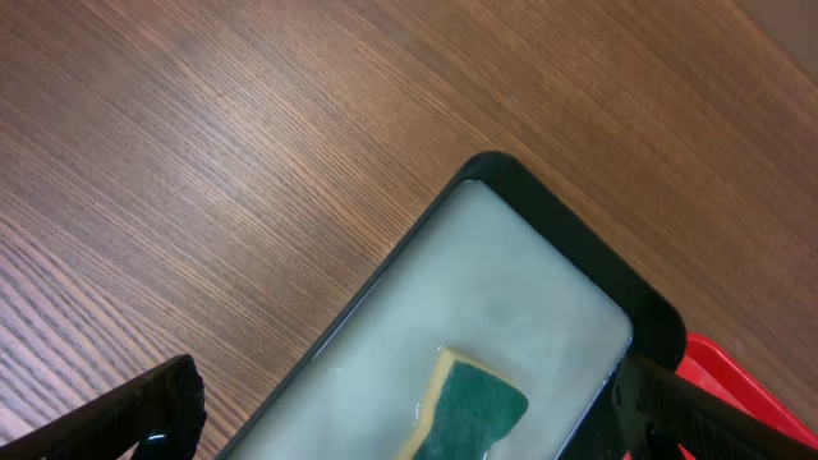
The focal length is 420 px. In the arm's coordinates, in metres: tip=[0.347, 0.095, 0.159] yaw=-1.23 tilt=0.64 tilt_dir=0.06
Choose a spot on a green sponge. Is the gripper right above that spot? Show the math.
Green sponge: at (476, 406)
Where the gripper would land: (352, 324)
Error right in the picture ≈ 0.070 m
Error up in the picture ≈ -0.045 m
Picture right, in the arm's axes = (cos(yaw), sin(yaw)) = (cos(-1.23), sin(-1.23)) = (0.334, -0.942)
Picture up, in the arm's axes = (-sin(yaw), cos(yaw)) = (0.942, 0.334)
Move = error right × picture right + error up × picture up = 0.070 × (0.334, -0.942) + (-0.045) × (0.942, 0.334) = (-0.019, -0.081) m
Target = tip + move = (0.347, 0.095) + (-0.019, -0.081) = (0.328, 0.014) m
Length of the move = √((-0.019)² + (-0.081)²) = 0.083 m
Lined up (within 0.02 m)? 0.083 ≥ 0.02, so no
